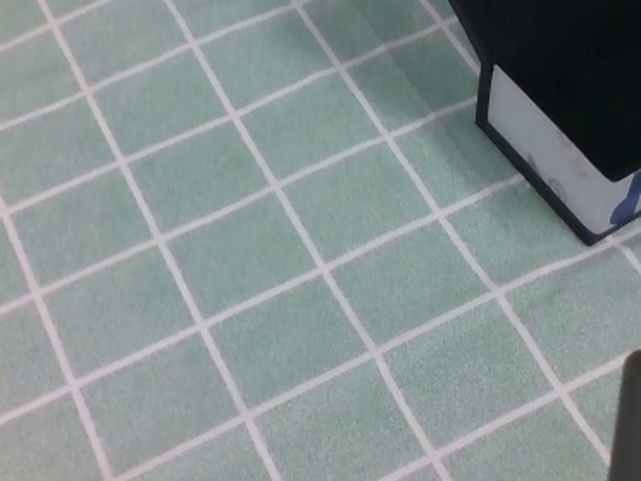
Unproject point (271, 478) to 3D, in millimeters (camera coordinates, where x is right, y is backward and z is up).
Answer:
(-15, -326, -74)

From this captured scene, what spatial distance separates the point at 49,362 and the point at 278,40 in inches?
6.19

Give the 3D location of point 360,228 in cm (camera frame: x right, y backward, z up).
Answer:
(1.4, -36.8, 0.4)

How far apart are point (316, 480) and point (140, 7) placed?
0.706ft

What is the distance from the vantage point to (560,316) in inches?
13.60

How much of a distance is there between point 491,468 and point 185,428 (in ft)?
0.319

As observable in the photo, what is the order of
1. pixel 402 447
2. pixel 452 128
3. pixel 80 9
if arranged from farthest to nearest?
pixel 80 9 → pixel 452 128 → pixel 402 447

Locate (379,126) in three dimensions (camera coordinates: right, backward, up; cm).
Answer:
(2.2, -39.1, 4.3)

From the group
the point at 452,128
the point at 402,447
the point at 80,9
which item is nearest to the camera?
the point at 402,447

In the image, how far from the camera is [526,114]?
1.160ft

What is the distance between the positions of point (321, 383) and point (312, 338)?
16mm

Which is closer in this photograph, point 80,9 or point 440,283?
point 440,283

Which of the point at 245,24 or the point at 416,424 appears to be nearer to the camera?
the point at 416,424

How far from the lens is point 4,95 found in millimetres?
414

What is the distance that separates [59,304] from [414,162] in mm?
137

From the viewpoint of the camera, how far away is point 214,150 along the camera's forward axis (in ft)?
1.287

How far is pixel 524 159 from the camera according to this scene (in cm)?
36.9

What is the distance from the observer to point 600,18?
356mm

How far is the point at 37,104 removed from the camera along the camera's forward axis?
1.346 ft

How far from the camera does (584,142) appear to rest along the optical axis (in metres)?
0.337

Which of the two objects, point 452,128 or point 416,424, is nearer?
point 416,424

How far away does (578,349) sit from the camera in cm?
33.9

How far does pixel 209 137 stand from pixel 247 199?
3.4cm
